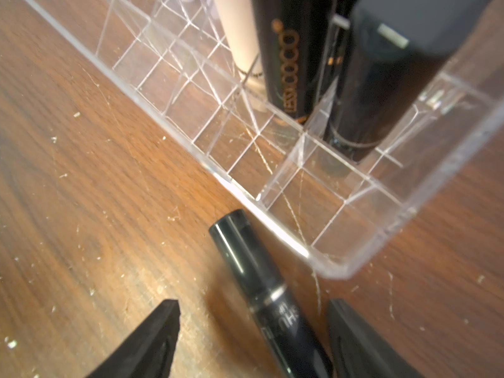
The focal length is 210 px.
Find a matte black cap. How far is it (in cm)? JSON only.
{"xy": [253, 266], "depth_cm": 9.4}
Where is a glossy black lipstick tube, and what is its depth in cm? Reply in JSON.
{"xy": [299, 353], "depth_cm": 8.5}
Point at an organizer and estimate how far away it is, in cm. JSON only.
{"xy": [332, 205], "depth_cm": 10.9}
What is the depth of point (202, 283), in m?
0.12
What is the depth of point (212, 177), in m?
0.13
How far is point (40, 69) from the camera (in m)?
0.18
